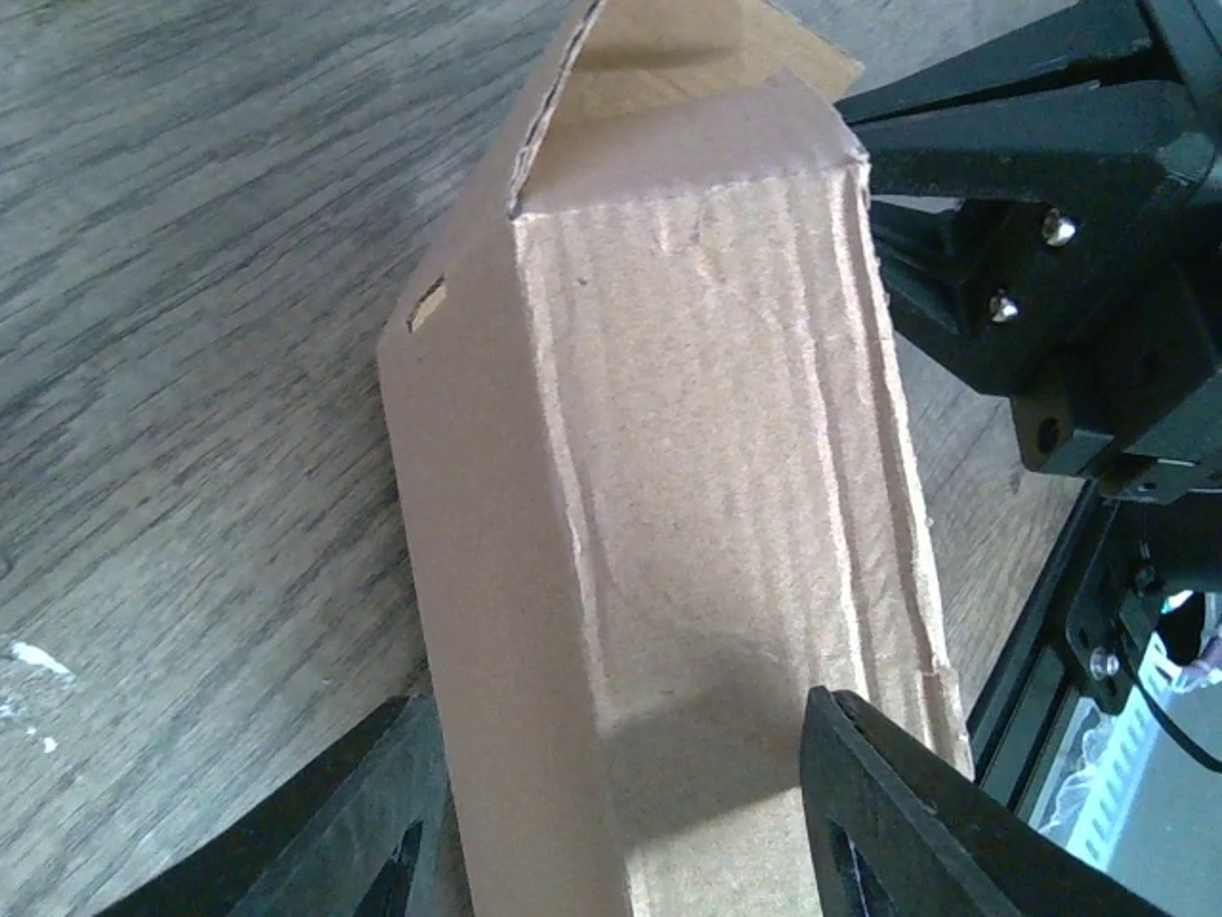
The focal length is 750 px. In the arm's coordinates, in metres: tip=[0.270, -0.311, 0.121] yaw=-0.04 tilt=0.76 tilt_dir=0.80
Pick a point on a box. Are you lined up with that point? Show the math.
Box: at (663, 511)
Where the gripper would land if lowered straight down: (608, 731)
Offset right in the image: about 0.005 m
Offset up in the image: about 0.028 m
Image right, in the arm's axes = (cos(yaw), sin(yaw)) = (cos(-0.04), sin(-0.04)) = (0.999, -0.040)
Image up, in the arm's axes = (-sin(yaw), cos(yaw)) = (0.040, 0.999)
Move = offset right * image right + offset up * image up = 0.005 * (0.999, -0.040) + 0.028 * (0.040, 0.999) = (0.006, 0.028) m
Goal = tip + move = (0.270, -0.311) + (0.006, 0.028) = (0.276, -0.283) m
Distance to move = sqrt(0.006^2 + 0.028^2) = 0.029 m
Lined up (within 0.02 m)? 0.029 >= 0.02, so no
